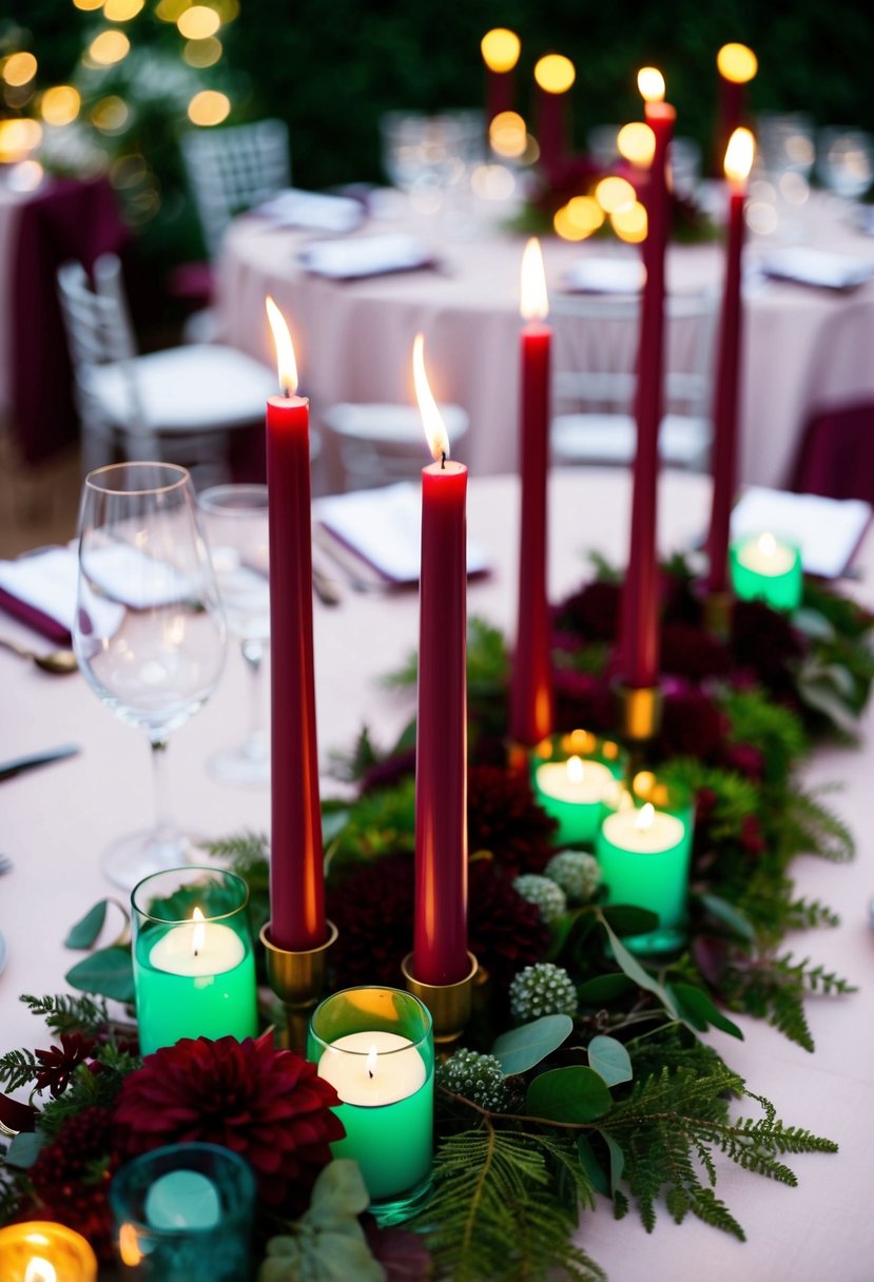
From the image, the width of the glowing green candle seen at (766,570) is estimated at 6.1 centimetres.
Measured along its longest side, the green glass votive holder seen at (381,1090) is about 10.0 centimetres.
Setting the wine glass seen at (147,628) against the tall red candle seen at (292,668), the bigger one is the tall red candle.
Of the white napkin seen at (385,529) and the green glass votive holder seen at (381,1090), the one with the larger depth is the white napkin.
